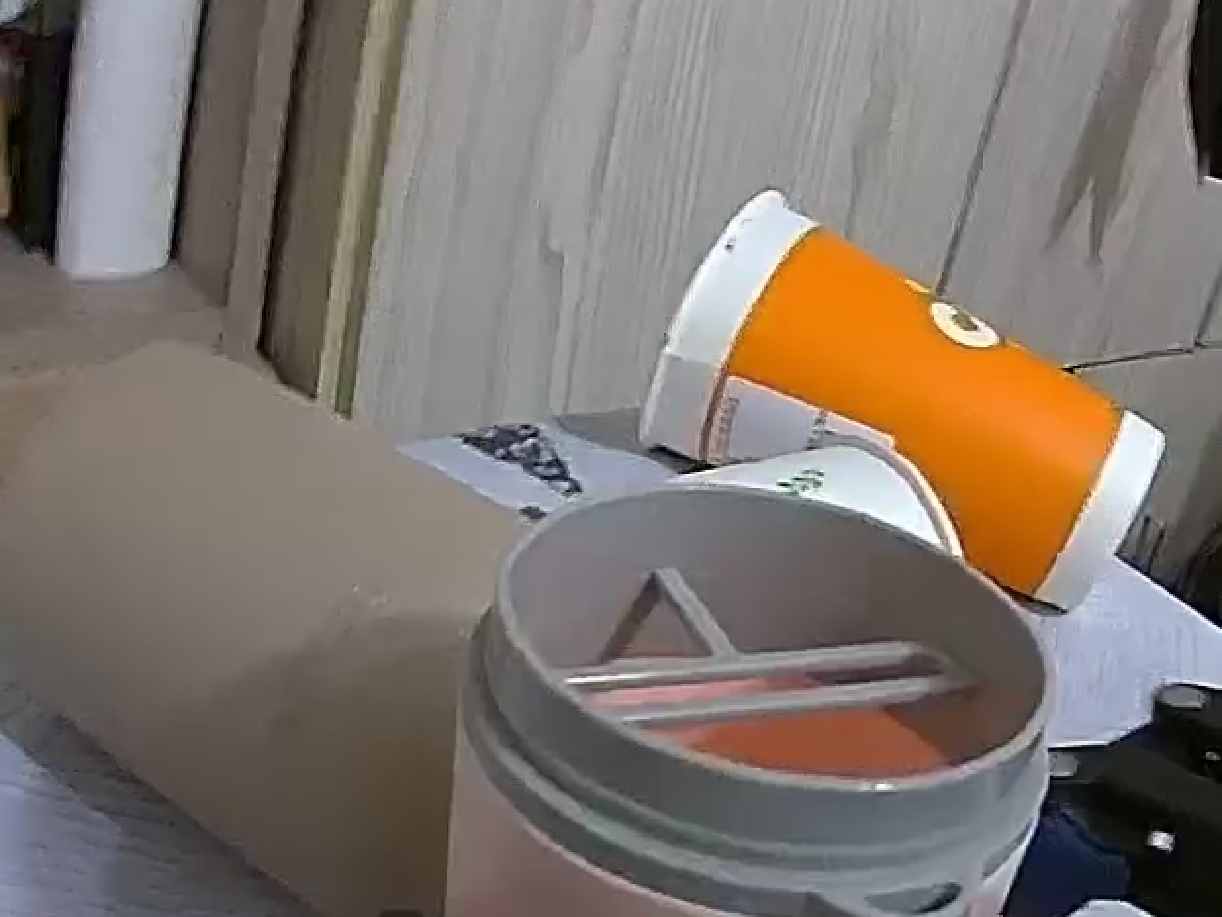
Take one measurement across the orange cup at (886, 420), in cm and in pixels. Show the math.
Actual size: about 13.7 cm
Opposite edges: (685, 300), (1113, 557)
Size in the image = sqrt((1113 - 685)^2 + (557 - 300)^2) = 499 px
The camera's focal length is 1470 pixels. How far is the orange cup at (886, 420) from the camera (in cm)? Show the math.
Depth = focal length * actual size / size in the image = 1470 * 13.7 / 499 = 40.4 cm
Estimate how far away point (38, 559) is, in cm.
23.2
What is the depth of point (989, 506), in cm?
39.4
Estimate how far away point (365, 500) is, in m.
0.231
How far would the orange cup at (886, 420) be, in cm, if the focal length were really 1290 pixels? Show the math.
Depth = focal length * actual size / size in the image = 1290 * 13.7 / 499 = 35.4 cm
